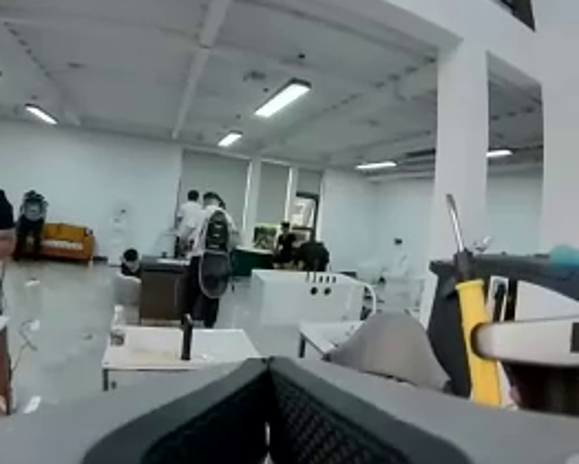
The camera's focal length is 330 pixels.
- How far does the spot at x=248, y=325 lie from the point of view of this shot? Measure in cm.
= 415.8
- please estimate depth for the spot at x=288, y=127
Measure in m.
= 4.646
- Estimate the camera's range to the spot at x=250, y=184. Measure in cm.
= 504.0
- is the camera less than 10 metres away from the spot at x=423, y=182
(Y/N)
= Y
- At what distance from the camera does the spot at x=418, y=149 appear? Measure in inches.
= 178.5
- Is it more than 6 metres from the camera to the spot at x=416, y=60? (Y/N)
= N
